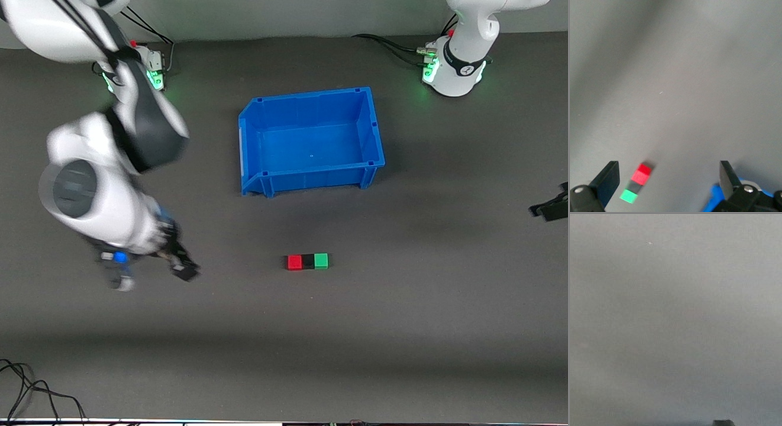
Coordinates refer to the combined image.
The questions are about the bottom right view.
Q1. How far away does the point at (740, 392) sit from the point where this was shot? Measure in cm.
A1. The camera is 58.3 cm from the point at (740, 392).

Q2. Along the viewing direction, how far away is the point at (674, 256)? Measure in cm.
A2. Close to 47.1 cm.

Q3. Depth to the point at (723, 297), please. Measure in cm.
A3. Looks like 50.9 cm.

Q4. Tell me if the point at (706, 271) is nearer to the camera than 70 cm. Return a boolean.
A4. True

